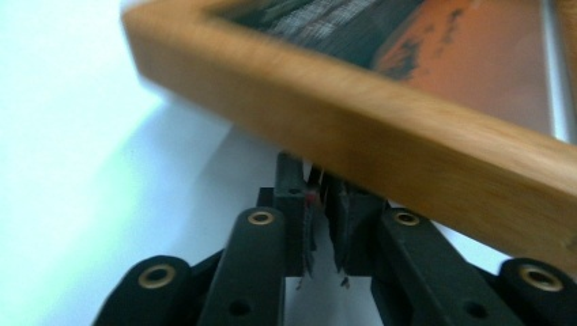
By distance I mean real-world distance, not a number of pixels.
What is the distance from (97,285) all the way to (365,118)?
10.2cm

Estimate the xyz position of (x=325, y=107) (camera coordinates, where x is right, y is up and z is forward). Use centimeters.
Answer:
(0.8, 1.2, 6.7)

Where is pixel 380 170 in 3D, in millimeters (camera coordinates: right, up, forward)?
(22, -2, 71)

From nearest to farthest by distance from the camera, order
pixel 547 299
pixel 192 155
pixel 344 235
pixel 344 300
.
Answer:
1. pixel 547 299
2. pixel 344 235
3. pixel 344 300
4. pixel 192 155

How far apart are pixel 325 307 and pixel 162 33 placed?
0.331 ft

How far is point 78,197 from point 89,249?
0.023 metres

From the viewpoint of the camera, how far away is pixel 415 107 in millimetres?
63

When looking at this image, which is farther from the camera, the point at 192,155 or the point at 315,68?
the point at 192,155

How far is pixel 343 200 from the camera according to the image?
0.257ft

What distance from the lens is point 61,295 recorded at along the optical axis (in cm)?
9.7

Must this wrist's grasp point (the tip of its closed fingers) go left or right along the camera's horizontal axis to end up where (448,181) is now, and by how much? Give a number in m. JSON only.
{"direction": "right", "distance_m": 0.026}

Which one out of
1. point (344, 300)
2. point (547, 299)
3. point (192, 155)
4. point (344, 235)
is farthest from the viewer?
point (192, 155)

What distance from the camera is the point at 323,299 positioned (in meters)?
0.100

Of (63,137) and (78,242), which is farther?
(63,137)

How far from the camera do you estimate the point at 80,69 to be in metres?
0.151

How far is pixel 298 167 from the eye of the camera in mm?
86

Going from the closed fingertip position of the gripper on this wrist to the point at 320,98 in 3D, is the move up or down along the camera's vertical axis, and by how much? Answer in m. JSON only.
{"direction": "up", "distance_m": 0.022}

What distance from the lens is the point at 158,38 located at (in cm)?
7.5

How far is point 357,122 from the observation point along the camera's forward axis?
0.065 metres

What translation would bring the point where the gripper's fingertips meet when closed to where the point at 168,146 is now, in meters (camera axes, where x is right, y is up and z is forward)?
(-0.062, 0.015, 0.014)

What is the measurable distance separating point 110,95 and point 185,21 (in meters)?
0.089

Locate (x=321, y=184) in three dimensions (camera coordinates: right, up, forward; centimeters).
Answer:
(1.1, -0.7, 9.6)

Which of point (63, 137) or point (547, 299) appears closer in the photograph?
point (547, 299)

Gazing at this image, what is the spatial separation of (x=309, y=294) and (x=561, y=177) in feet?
0.239

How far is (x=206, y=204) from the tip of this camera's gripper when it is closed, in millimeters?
42

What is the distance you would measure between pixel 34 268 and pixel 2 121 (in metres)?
0.076

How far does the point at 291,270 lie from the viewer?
0.252 feet
